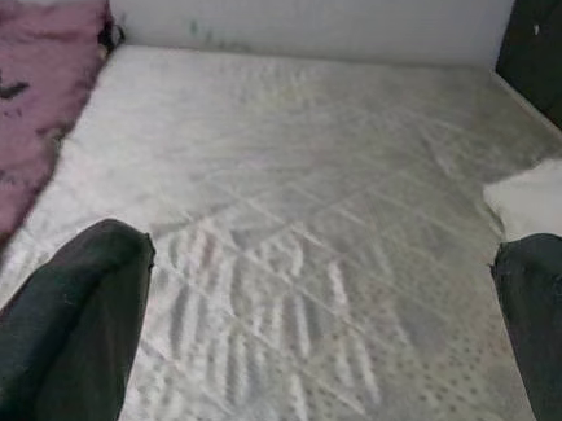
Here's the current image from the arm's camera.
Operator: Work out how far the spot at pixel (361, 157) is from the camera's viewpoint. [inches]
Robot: Approximately 40 in.
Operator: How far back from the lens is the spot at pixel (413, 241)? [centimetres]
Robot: About 81 cm.
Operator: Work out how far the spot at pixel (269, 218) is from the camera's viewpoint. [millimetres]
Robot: Depth: 825 mm.
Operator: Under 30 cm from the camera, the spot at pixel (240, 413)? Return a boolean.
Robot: false
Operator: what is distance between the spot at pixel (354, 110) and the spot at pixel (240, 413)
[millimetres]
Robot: Roughly 829 mm in a straight line.
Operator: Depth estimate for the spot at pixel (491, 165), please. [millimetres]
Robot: Looks like 1042 mm.
